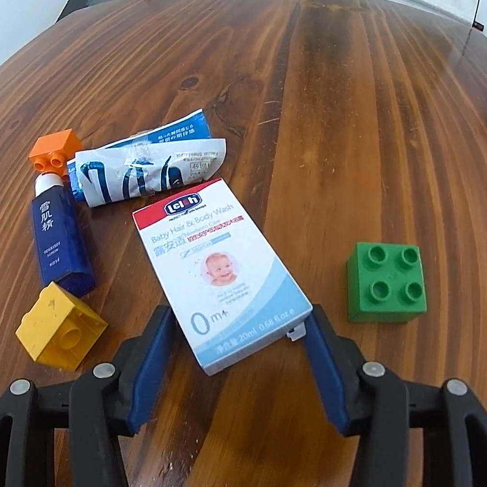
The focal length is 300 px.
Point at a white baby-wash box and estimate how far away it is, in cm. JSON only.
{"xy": [233, 297], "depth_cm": 10.7}
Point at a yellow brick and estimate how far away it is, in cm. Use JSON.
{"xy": [58, 333], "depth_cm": 10.2}
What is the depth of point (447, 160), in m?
0.166
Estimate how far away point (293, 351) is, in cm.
12.0
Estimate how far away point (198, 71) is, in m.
0.239
